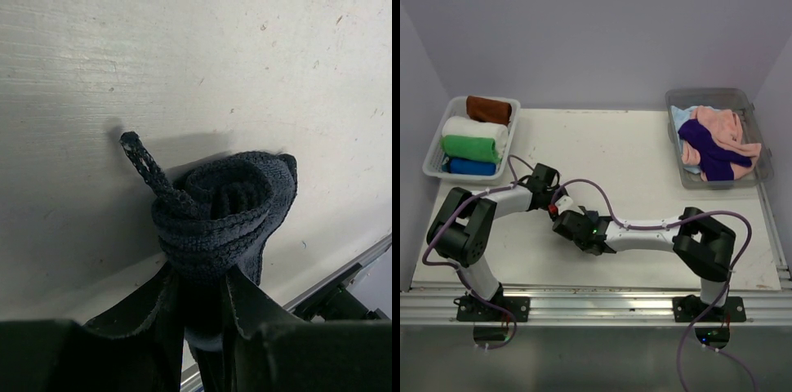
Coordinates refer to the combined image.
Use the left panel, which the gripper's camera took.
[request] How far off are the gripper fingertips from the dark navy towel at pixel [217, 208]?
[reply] around 1.2 inches
